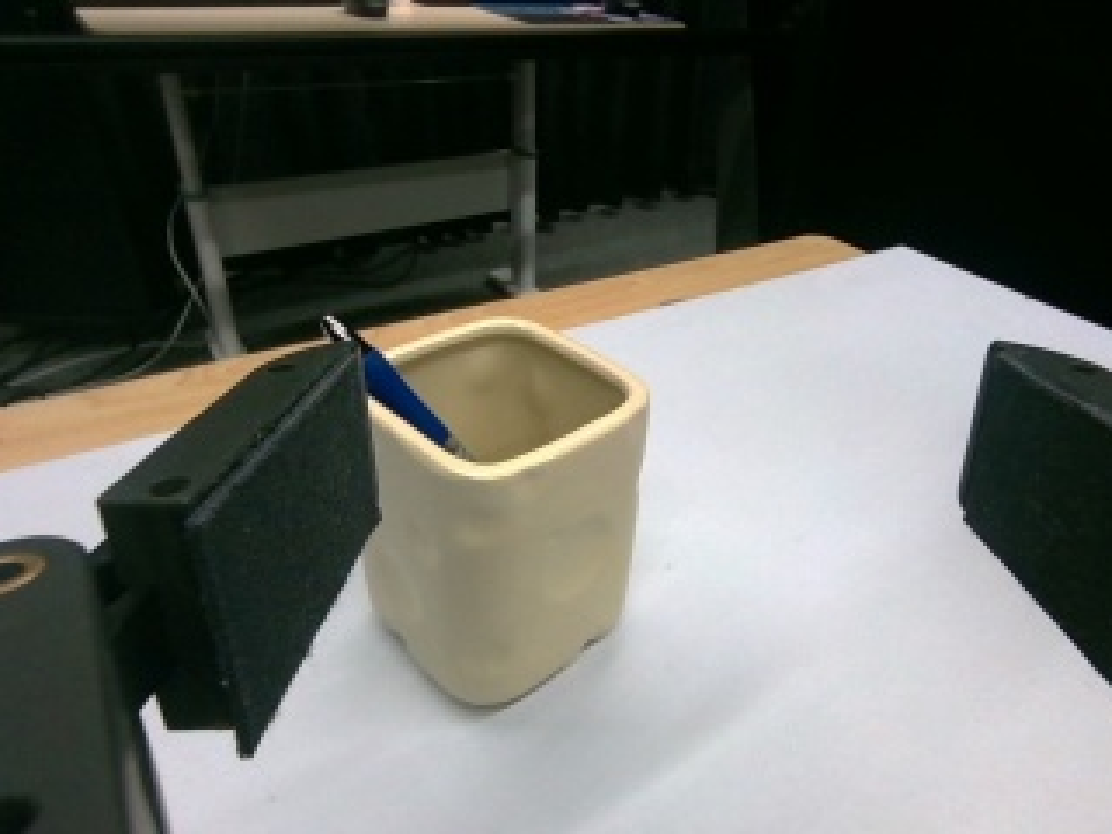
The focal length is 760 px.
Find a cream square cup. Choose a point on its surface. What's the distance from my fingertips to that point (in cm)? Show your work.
Where the fingertips would meet: pixel (651, 385), depth ≈ 10.8 cm
Cream square cup: pixel (498, 554), depth ≈ 22.0 cm
Ahead = object depth − fingertip depth = 22.0 − 10.8 = 11.2 cm
Right of the fingertips ≈ -4.0 cm
Down from the fingertips ≈ 4.4 cm
Straight-line distance = √(ahead² + right² + down²) = √(11.2² + (-4.0)² + 4.4²) = 12.7 cm
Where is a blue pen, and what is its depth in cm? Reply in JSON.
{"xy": [394, 404], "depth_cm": 22.5}
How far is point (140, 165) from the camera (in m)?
1.627
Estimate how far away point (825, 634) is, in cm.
30.5
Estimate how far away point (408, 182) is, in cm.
180.5
